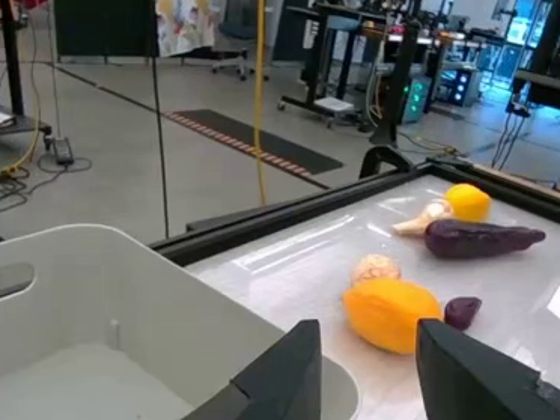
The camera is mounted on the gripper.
How far forward is the small purple eggplant at (462, 306), measured from the fingertips along where the gripper points?
Options: 274 millimetres | 51 millimetres | 157 millimetres | 89 millimetres

274 millimetres

which way to nudge the arm for the small purple eggplant at (462, 306), left or right
Options: right | left

right

From the wrist camera, does the yellow fruit at (386, 303) show up left or right of the gripper?
Options: right | left

right

Would the hand remain short of the yellow fruit at (386, 303) following a 300 millimetres forward move along its axis?
Options: Yes | No

No

